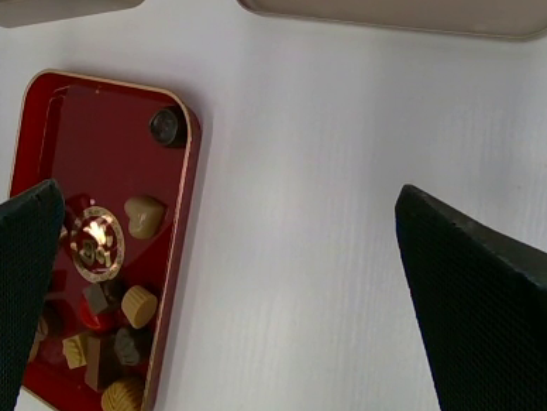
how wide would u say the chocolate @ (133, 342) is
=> approx. 2.4 cm
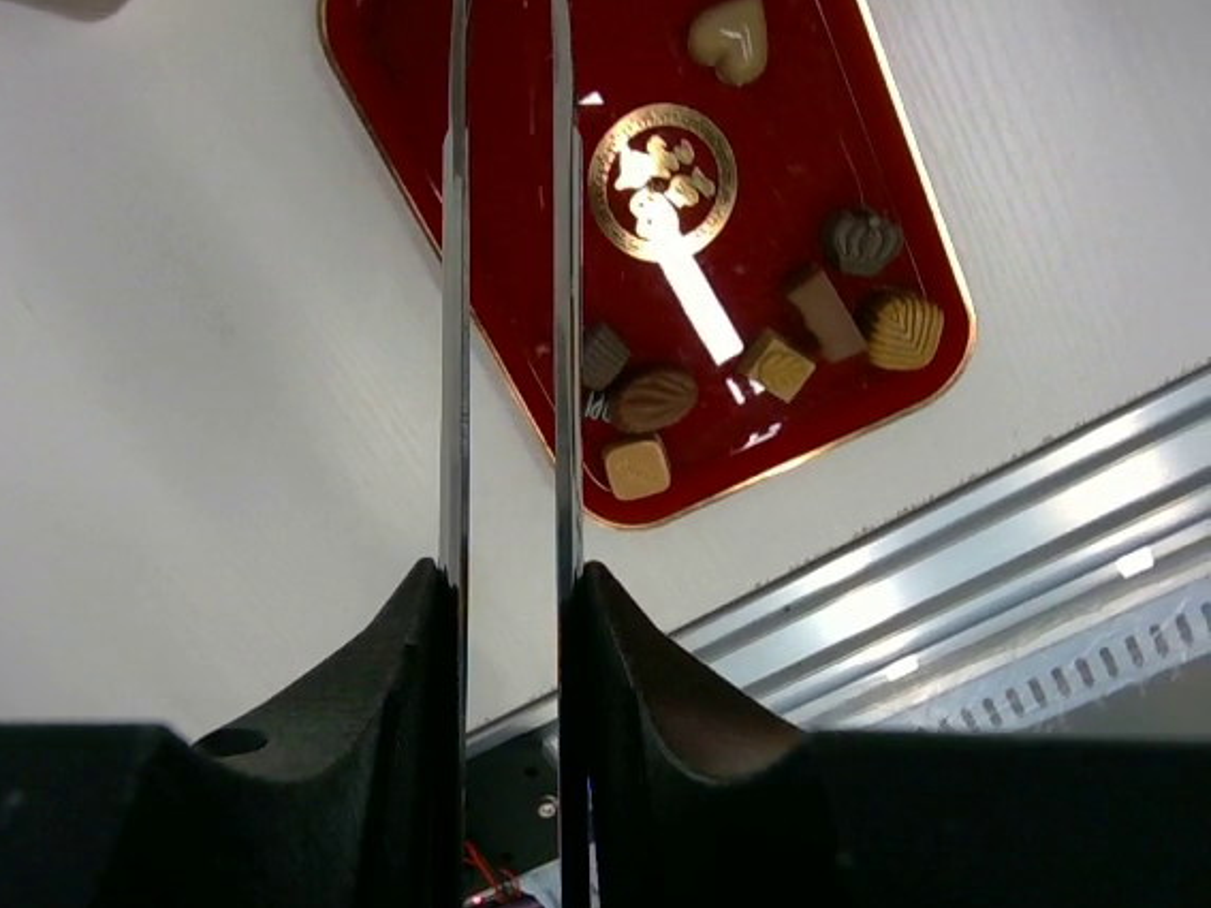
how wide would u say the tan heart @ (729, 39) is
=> approx. 2.5 cm
